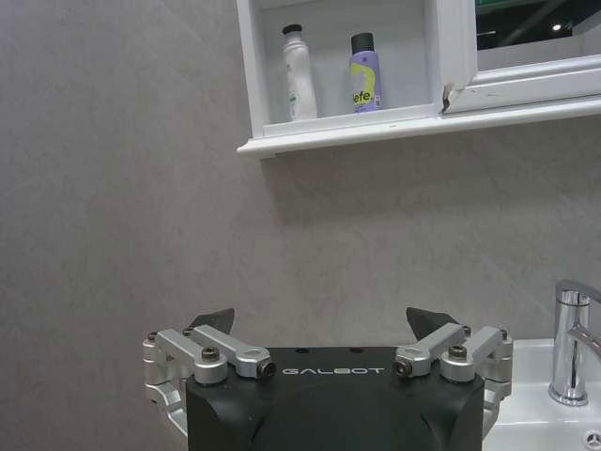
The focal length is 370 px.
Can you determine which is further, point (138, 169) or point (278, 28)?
point (138, 169)

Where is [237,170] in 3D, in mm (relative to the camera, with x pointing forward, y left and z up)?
(675, 118, 109)

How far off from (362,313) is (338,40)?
47.8cm

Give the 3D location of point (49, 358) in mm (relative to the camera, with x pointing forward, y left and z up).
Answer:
(799, 552, -280)

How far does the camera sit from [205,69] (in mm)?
659

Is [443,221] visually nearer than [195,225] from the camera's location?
Yes

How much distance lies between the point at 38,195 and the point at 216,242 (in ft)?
1.278

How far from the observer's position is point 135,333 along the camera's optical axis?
75.8 cm

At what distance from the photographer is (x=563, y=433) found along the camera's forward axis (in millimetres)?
535

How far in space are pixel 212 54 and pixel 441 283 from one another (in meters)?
0.573

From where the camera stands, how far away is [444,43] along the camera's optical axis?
49.2 cm

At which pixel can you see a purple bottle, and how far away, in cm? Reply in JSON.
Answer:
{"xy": [364, 72], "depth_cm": 55.1}

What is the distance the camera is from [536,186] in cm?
60.5

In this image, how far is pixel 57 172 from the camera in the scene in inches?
28.80

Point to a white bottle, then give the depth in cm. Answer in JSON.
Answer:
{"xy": [297, 73], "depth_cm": 56.3}

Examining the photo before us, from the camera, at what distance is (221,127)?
669mm

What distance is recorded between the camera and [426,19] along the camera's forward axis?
1.869 feet

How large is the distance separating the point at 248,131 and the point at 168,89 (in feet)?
0.553
